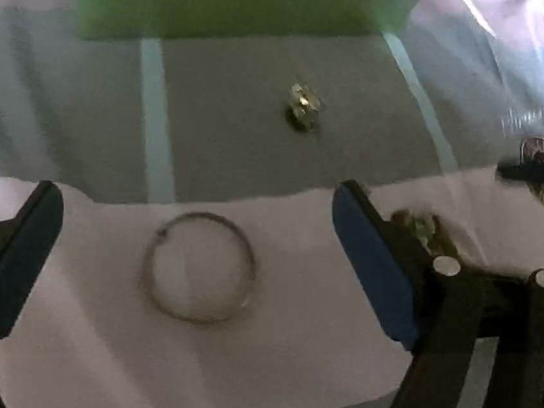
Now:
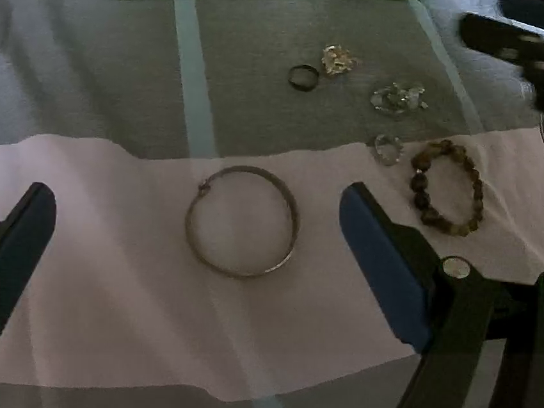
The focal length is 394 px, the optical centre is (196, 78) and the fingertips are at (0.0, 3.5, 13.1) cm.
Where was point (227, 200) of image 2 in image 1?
[184, 247]
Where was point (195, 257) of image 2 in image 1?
[149, 301]
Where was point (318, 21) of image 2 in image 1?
[287, 60]
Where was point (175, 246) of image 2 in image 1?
[129, 290]
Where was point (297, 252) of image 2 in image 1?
[253, 299]
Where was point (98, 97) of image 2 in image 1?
[59, 140]
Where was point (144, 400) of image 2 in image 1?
out of view
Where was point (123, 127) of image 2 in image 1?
[84, 171]
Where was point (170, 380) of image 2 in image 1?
out of view
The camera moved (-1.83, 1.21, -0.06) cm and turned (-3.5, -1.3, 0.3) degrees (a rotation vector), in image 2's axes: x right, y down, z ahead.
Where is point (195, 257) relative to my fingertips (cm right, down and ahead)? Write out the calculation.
Match in image 1: (149, 301)
Lens distortion: too large to triangulate
Depth by eye ≈ 17.8 cm
Right of the camera ≈ 0.0 cm
Down from the camera ≈ 8.7 cm
From the fingertips = (right, down, depth) - fingertips = (0.0, 8.7, 17.8) - (0.0, 3.5, 13.1) = (0.0, 5.2, 4.7) cm
Between the fingers? no
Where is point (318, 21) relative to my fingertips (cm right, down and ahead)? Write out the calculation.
Match in image 1: (287, 60)
Lens distortion: too large to triangulate
Depth by eye ≈ 28.1 cm
Right of the camera ≈ 9.1 cm
Down from the camera ≈ -4.2 cm
From the fingertips = (right, down, depth) - fingertips = (9.1, -4.2, 28.1) - (0.0, 3.5, 13.1) = (9.1, -7.7, 15.0) cm
Between the fingers? no
